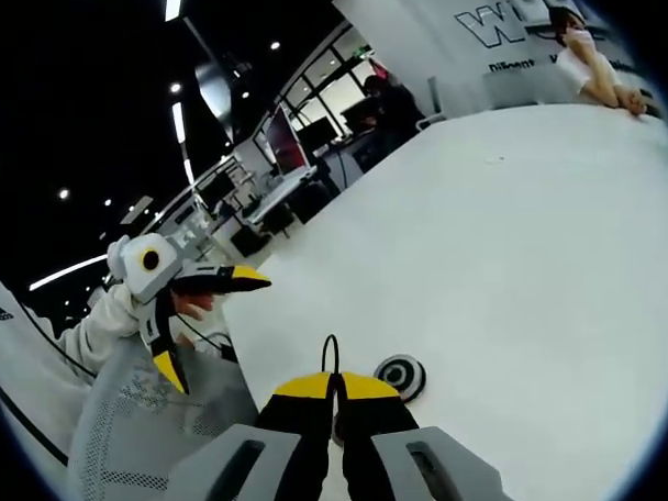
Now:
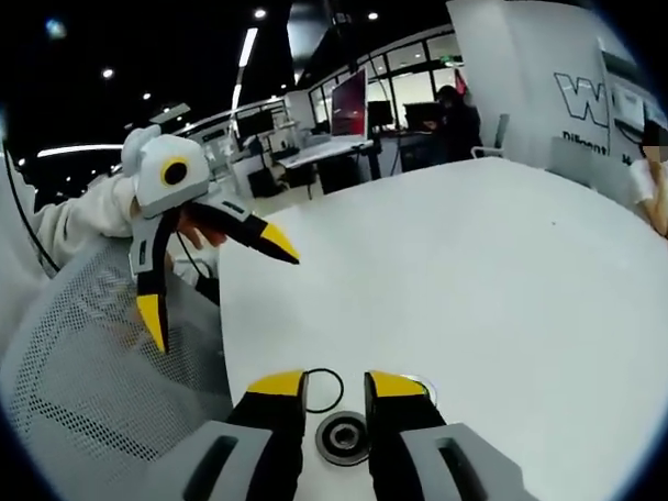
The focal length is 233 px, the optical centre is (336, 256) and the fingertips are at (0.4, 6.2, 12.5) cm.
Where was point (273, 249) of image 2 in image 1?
[245, 283]
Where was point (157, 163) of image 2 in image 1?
[134, 258]
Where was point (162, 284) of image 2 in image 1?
[170, 343]
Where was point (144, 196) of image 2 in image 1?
[135, 286]
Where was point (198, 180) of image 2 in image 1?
[171, 260]
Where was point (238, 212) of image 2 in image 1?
[210, 270]
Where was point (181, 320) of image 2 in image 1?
[216, 387]
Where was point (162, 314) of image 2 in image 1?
[176, 366]
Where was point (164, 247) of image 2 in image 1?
[166, 321]
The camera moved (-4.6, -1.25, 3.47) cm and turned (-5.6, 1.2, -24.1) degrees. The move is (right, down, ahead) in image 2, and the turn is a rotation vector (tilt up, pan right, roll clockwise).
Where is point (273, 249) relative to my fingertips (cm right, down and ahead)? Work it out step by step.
In image 1: (245, 283)
Lens distortion: too large to triangulate
Estimated depth ≈ 22.4 cm
Right of the camera ≈ -6.3 cm
Down from the camera ≈ -0.6 cm
From the fingertips = (right, down, depth) - fingertips = (-6.3, -0.6, 22.4) - (0.4, 6.2, 12.5) = (-6.7, -6.8, 9.9) cm
Between the fingers? no
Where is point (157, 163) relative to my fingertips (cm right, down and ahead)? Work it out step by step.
In image 1: (134, 258)
Lens distortion: too large to triangulate
Estimated depth ≈ 14.1 cm
Right of the camera ≈ -15.0 cm
Down from the camera ≈ -7.9 cm
From the fingertips = (right, down, depth) - fingertips = (-15.0, -7.9, 14.1) - (0.4, 6.2, 12.5) = (-15.4, -14.1, 1.6) cm
Between the fingers? no
